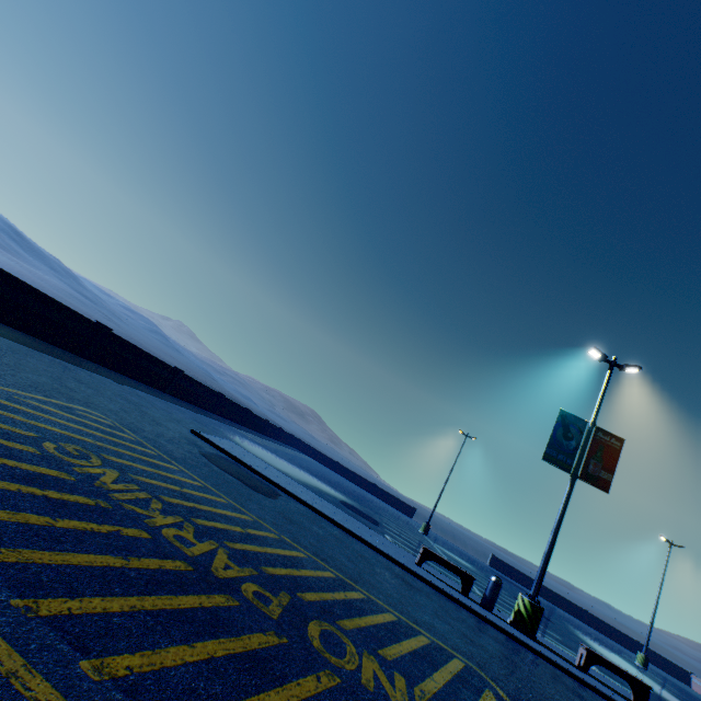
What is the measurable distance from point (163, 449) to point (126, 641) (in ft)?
19.2

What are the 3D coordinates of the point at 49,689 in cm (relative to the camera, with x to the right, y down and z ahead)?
(-150, 169, 175)

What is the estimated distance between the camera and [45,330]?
40.5 ft

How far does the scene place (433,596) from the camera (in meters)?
8.84

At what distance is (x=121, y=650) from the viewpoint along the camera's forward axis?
2195mm

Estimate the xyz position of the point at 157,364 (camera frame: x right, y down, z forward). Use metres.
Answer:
(-10.00, 0.71, 18.12)

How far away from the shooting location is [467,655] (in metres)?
5.93

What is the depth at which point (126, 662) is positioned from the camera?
84.1 inches

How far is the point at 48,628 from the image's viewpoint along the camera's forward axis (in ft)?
6.75

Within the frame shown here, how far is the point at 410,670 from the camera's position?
4.18 metres

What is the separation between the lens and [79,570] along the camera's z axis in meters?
2.66

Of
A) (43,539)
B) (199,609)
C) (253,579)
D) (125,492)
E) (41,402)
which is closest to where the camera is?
(43,539)

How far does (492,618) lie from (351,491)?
2164cm

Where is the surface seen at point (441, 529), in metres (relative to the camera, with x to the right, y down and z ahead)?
(14.87, 29.11, 56.97)

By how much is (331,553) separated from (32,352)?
374 inches

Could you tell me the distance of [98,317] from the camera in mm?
32531

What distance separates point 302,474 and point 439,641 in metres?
14.9

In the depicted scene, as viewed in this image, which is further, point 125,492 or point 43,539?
point 125,492

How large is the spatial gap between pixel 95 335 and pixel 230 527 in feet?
41.4

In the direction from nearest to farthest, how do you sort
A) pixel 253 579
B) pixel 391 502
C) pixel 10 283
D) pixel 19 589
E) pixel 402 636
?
1. pixel 19 589
2. pixel 253 579
3. pixel 402 636
4. pixel 10 283
5. pixel 391 502

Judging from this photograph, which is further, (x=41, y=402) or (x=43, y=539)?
(x=41, y=402)

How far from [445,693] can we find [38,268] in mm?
52128

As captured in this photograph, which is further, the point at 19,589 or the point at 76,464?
the point at 76,464
